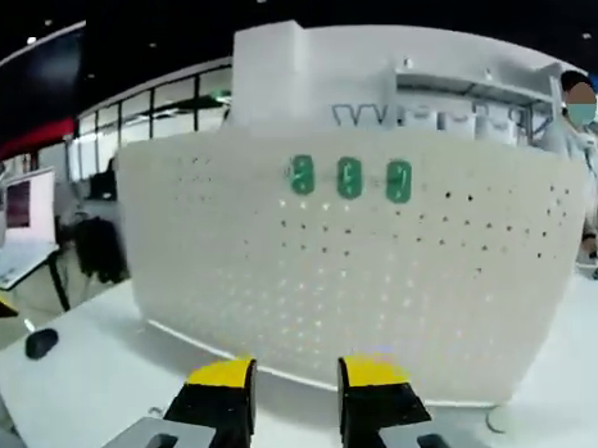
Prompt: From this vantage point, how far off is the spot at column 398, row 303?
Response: 0.290 metres.

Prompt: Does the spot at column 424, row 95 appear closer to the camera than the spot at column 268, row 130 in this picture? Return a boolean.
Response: False

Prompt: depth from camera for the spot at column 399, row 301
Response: 0.289 metres.

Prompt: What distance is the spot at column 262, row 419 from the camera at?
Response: 0.300 metres.

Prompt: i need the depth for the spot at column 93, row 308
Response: 0.506 metres.

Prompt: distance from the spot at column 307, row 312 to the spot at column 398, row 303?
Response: 0.116 metres.

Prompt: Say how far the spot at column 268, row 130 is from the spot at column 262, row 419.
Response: 0.372 metres.

